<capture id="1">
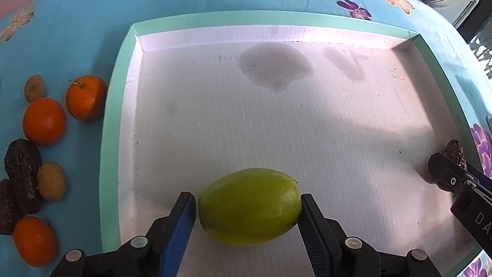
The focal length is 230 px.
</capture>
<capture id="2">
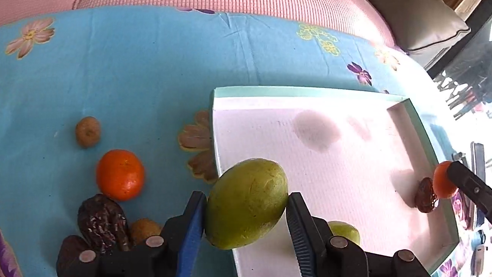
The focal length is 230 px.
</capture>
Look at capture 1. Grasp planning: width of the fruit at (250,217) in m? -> 0.052m
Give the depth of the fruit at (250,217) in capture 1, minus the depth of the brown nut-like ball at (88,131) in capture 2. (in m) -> -0.062m
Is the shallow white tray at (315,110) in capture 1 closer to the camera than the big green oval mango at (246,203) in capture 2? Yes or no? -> no
